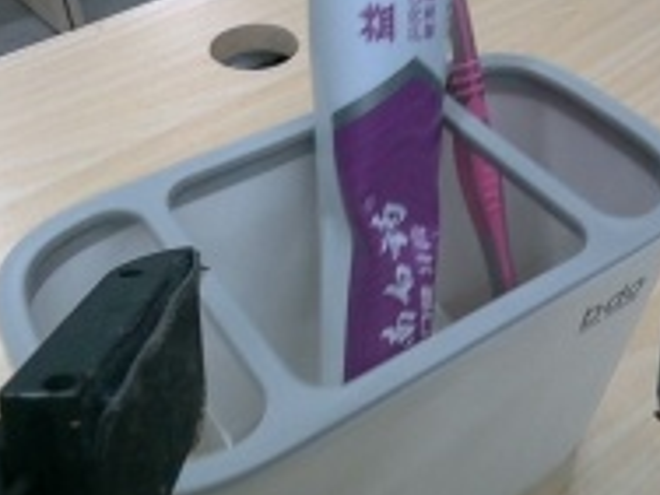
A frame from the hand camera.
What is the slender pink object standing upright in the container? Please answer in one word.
Toothbrush
Which one is closer to the lens, pixel (71, 201) or pixel (591, 47), in this image?
pixel (71, 201)
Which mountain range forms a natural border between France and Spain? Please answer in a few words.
The Pyrenees
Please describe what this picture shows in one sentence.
A grey, divided holder containing a purple and white tube and a slender pink item stands on a light wooden surface, with a dark gripper finger visible at the lower left.
Estimate how far from the lens the holder @ (370, 401) is.
0.132 metres
